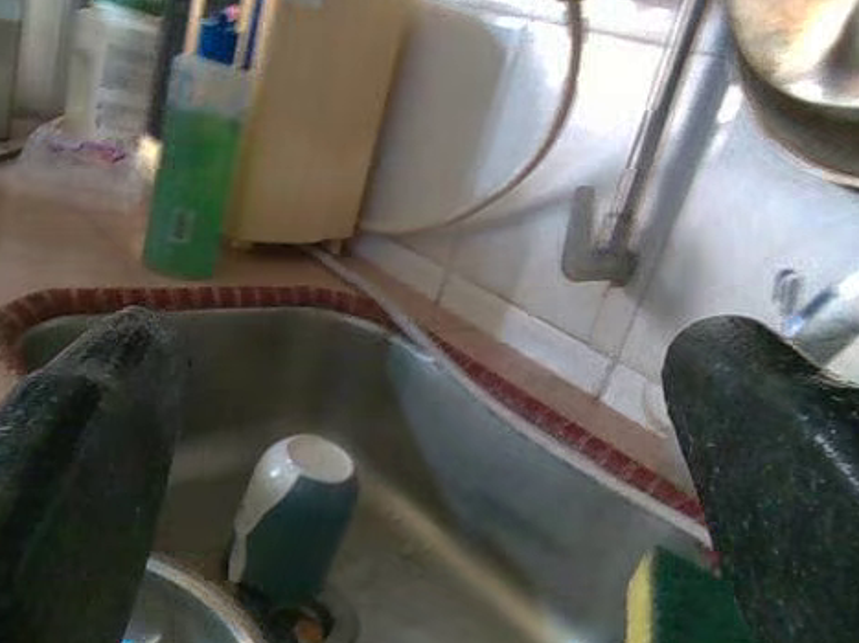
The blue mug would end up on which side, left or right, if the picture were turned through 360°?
left
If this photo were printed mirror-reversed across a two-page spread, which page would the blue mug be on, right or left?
right
